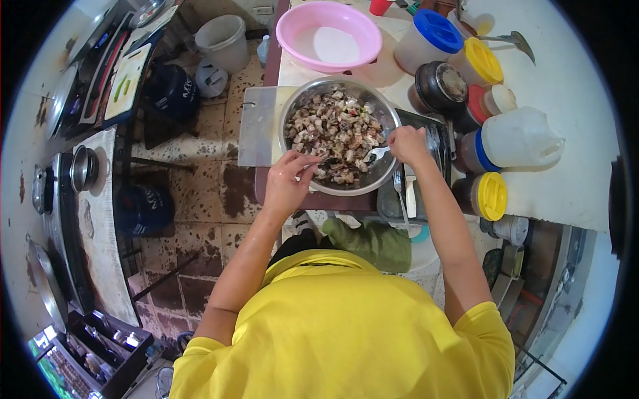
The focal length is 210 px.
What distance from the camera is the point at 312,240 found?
1212 mm

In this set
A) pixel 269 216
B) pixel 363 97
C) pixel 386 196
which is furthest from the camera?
pixel 386 196

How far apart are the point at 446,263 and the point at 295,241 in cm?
95.0

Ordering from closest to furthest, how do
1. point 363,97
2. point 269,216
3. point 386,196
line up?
point 269,216, point 363,97, point 386,196

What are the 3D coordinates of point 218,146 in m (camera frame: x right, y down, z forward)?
(-0.603, -0.395, 1.194)

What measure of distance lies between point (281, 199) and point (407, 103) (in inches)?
20.98

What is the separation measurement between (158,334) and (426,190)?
233.8 cm

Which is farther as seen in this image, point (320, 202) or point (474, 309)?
point (320, 202)

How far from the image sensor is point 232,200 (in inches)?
49.28

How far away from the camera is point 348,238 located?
1.663 feet

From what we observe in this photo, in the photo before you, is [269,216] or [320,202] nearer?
[269,216]

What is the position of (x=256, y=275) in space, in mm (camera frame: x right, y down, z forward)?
(-91, 113, 318)

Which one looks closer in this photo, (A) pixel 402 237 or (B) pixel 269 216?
(B) pixel 269 216

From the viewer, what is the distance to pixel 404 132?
0.354m

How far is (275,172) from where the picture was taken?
318 millimetres

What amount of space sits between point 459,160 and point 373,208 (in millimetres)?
340

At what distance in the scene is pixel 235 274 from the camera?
31.0 cm

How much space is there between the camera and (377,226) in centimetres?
64.4

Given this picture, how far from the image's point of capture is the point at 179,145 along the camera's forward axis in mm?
1186

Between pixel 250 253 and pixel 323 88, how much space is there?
17.94 inches

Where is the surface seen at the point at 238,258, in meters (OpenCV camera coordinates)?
(-0.122, 0.086, 0.320)

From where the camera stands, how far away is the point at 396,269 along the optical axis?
460mm

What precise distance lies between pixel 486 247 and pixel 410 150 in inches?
74.49
